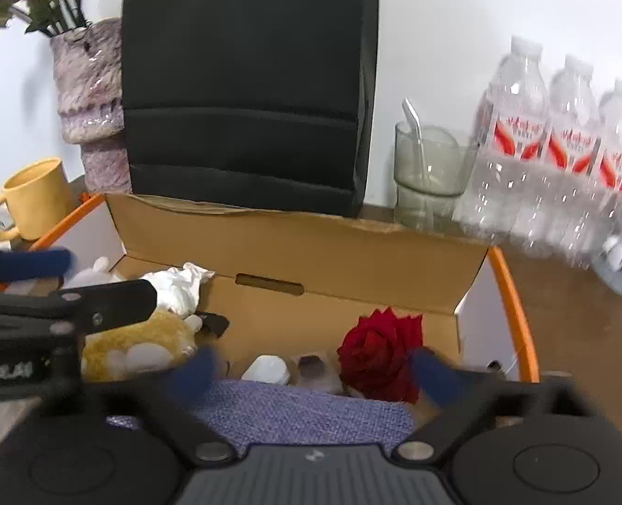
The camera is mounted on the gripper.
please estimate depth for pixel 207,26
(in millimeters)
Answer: Roughly 249 mm.
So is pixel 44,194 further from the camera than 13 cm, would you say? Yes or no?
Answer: yes
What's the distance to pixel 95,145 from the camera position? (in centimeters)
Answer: About 36 cm from the camera.
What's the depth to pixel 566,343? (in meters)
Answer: Depth: 0.24 m.
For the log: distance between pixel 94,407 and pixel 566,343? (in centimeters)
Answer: About 33 cm, straight-line.
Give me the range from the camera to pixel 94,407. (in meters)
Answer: It's 0.07 m away.
